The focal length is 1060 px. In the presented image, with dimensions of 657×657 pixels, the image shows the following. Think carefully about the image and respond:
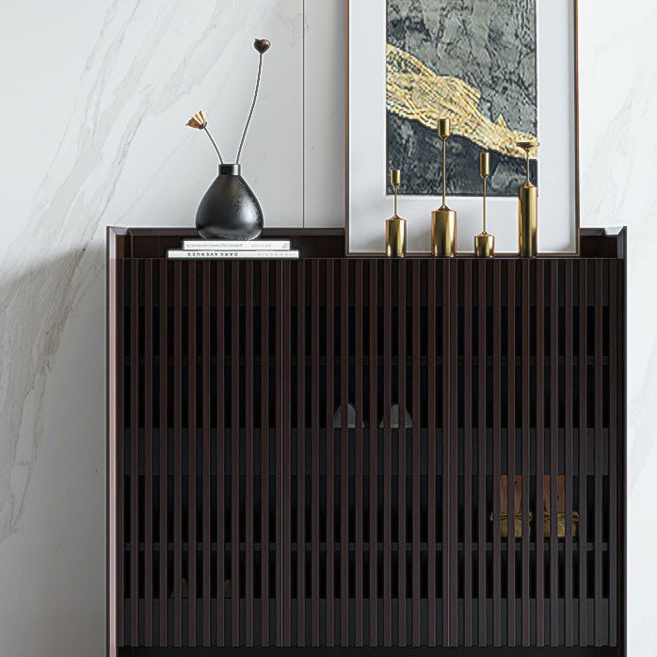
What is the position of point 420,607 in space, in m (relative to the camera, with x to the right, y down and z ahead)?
(0.21, 0.65, 2.47)

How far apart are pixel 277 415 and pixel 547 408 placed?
0.64 meters

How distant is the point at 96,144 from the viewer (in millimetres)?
2768

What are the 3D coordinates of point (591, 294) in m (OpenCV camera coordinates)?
(0.61, -0.08, 2.46)

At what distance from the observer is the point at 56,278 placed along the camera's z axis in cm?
277

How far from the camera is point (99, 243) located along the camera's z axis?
9.13 feet

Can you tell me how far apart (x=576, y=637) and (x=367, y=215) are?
1148 mm

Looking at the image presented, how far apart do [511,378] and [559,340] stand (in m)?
0.16

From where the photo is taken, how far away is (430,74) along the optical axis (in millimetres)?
2704

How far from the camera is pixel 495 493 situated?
2448mm

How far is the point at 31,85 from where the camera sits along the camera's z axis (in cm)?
276

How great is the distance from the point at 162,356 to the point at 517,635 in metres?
1.06

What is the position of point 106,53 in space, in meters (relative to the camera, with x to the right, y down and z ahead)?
(-0.57, -0.71, 2.76)

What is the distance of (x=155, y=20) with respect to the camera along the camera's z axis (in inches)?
109

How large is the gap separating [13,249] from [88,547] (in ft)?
2.61

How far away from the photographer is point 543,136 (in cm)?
270

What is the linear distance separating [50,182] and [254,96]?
0.57 meters

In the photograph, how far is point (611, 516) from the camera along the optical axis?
96.7 inches
